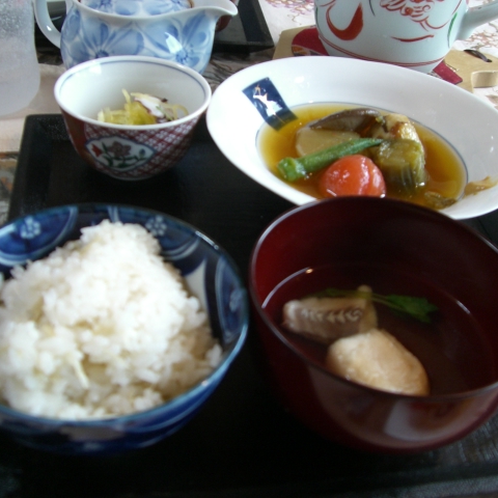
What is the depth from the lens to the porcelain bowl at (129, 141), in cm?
46.5
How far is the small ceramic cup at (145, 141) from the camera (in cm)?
46.5
